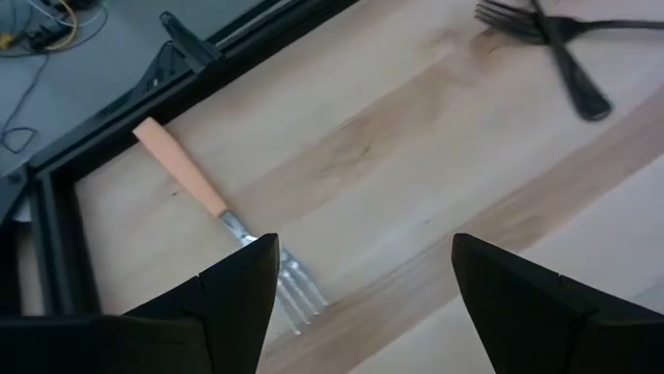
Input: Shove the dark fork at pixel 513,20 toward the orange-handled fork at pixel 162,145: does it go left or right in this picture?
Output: left
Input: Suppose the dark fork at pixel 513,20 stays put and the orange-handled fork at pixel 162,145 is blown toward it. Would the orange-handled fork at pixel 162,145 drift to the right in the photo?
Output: yes
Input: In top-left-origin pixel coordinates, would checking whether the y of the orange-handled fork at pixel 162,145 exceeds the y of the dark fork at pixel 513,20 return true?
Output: yes
